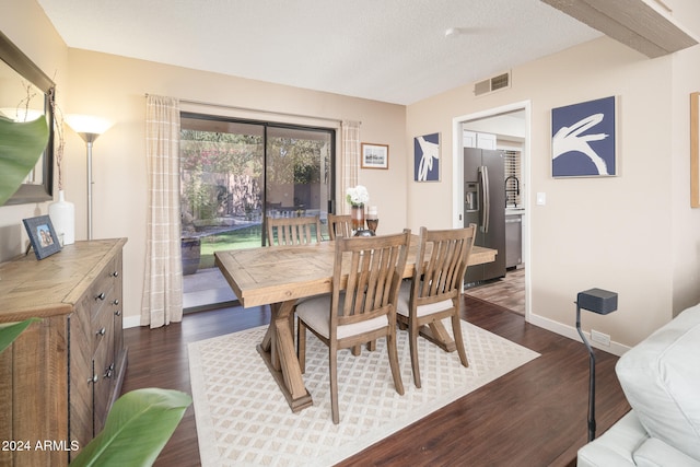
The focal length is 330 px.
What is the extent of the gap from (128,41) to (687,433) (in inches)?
153

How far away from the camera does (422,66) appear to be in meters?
3.30

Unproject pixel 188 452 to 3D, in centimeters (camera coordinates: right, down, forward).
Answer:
(-80, 109, 165)

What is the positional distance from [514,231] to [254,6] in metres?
4.59

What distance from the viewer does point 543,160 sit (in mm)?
3100

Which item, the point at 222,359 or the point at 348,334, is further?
the point at 222,359

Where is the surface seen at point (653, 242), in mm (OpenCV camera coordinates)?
(2207, 64, 2414)

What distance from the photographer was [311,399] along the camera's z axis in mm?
2010

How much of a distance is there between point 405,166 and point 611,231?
2687mm

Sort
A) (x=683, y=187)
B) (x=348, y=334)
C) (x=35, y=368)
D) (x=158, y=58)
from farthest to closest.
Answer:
(x=158, y=58) > (x=683, y=187) > (x=348, y=334) > (x=35, y=368)

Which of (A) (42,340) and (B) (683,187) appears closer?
(A) (42,340)

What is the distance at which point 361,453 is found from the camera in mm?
1635

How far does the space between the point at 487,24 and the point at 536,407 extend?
2675 millimetres

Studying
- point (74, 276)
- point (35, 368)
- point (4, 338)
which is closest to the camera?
point (4, 338)

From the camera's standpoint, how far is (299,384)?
2.04 meters

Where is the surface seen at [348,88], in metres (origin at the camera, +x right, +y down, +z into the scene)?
(-0.02, -1.72, 3.93)

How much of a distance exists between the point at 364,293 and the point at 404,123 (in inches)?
133

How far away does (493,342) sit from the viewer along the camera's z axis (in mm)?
2805

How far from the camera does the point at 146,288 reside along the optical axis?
321cm

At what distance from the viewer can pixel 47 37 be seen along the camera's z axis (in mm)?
2396

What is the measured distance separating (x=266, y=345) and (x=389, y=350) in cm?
107

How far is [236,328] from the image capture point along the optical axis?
318 cm

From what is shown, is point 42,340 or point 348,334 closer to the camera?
point 42,340
